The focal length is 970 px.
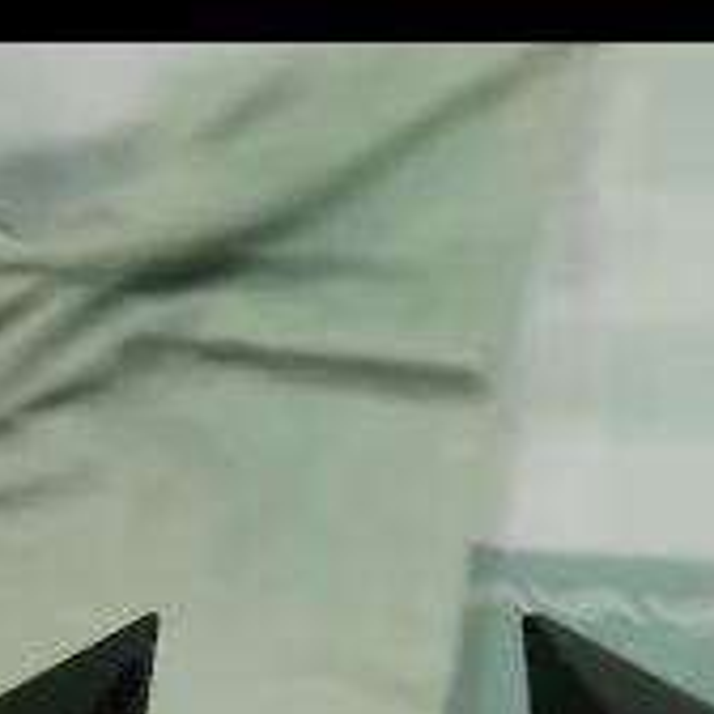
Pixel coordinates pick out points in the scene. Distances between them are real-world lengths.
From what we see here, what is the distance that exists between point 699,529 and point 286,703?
174 millimetres

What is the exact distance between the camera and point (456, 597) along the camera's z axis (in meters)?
0.335

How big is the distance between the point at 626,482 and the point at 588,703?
0.508ft

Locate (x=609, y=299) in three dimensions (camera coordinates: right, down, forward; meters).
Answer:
(0.075, -0.017, 0.294)

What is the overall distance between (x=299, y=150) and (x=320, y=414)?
0.089m

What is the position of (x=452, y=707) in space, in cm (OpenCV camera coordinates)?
(3.5, 12.8, 34.8)

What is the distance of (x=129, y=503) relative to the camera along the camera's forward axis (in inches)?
15.29

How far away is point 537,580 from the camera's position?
32.3cm

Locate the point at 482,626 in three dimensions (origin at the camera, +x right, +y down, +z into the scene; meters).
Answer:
(0.044, 0.094, 0.335)

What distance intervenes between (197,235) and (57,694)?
22.1cm

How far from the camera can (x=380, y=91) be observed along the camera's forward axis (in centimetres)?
30.7

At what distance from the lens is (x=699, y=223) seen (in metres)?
0.280

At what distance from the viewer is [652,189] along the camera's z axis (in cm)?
28.4

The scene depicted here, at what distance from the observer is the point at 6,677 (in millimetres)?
390

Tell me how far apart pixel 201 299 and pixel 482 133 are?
0.117m

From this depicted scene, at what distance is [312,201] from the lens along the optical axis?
0.325m

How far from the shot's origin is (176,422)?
14.63 inches

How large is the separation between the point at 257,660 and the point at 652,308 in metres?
0.205
